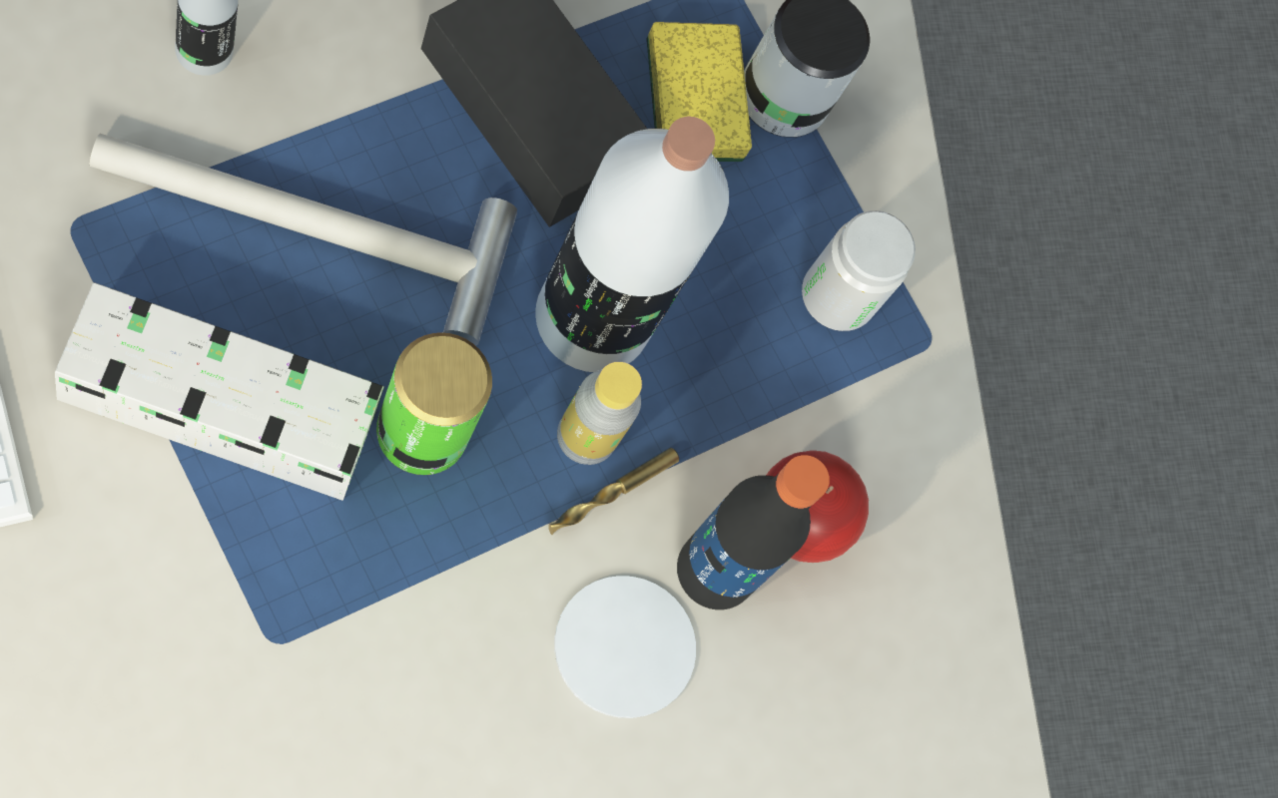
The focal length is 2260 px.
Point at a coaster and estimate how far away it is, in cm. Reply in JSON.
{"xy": [625, 646], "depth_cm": 160.3}
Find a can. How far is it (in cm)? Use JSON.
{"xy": [433, 403], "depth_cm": 150.5}
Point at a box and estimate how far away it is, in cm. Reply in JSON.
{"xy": [531, 95], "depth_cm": 166.9}
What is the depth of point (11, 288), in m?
1.60
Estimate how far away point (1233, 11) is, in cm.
274.3
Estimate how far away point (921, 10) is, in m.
2.65
